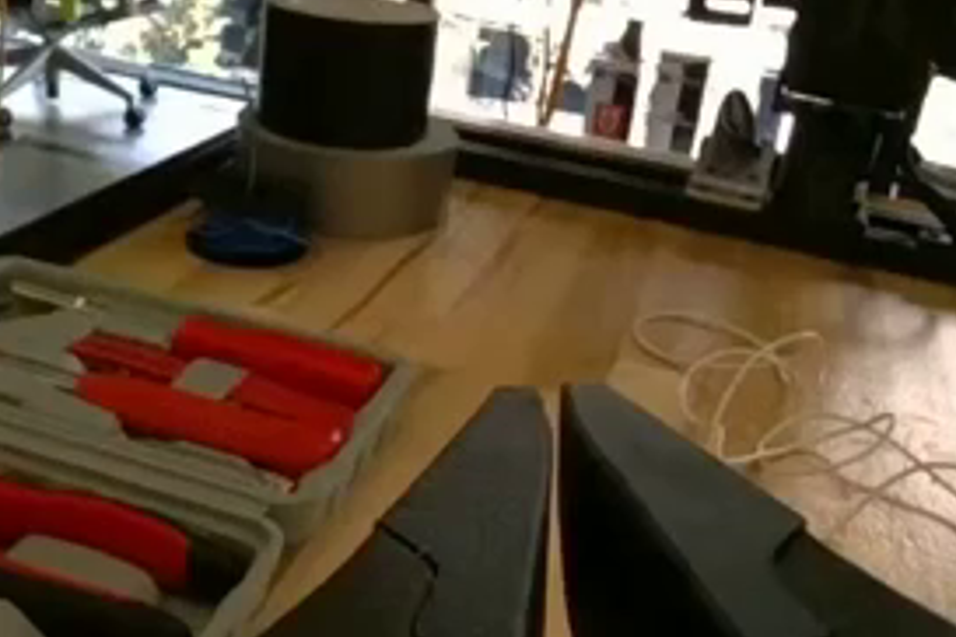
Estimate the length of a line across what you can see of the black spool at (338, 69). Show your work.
Real span ≈ 9.6 cm
Edges: (264, 65), (429, 76)
Apparent span = √((429 − 264)² + (76 − 65)²) = 165 px
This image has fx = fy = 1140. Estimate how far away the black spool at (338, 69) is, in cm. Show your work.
Depth = focal length × real span ÷ apparent span = 1140 × 9.6 ÷ 165 = 66.3 cm
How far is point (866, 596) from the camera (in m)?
0.063
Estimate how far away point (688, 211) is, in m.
0.762
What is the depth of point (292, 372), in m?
0.462
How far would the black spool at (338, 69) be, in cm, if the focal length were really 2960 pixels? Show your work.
Depth = focal length × real span ÷ apparent span = 2960 × 9.6 ÷ 165 = 172.2 cm
